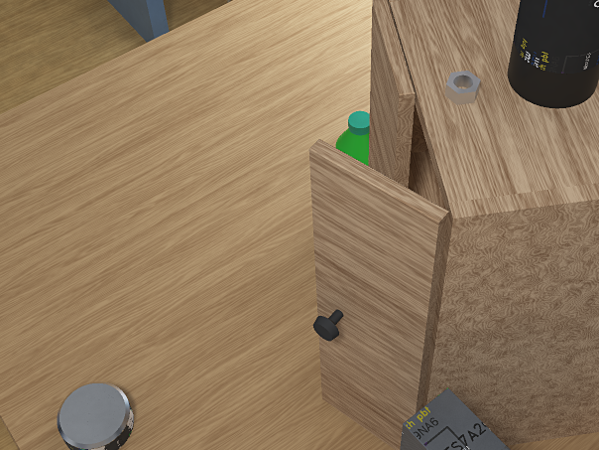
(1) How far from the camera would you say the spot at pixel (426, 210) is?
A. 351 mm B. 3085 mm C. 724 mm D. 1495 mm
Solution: C
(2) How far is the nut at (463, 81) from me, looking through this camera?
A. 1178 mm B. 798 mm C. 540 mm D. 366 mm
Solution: B
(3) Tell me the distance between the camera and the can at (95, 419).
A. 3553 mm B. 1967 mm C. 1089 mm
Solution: C
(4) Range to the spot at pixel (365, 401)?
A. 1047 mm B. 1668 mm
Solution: A
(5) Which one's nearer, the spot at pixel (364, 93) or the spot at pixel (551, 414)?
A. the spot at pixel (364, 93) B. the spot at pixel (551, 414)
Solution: B
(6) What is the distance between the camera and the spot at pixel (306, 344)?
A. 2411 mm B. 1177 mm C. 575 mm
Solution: B
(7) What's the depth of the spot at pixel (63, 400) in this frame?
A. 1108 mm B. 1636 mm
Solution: A
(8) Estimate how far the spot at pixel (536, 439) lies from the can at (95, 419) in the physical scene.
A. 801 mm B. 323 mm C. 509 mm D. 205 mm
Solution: C
